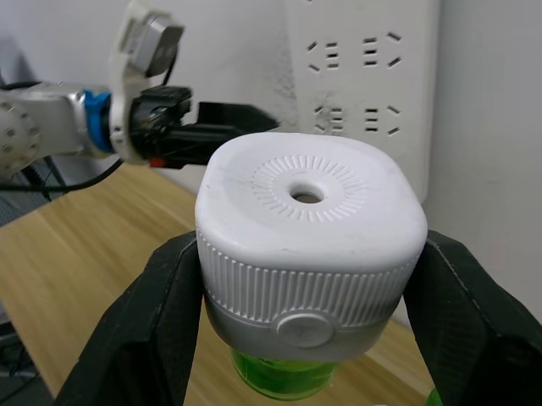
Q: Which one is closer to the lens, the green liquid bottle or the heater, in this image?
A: heater
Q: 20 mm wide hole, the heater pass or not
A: nope
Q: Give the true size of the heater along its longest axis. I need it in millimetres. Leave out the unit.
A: 83
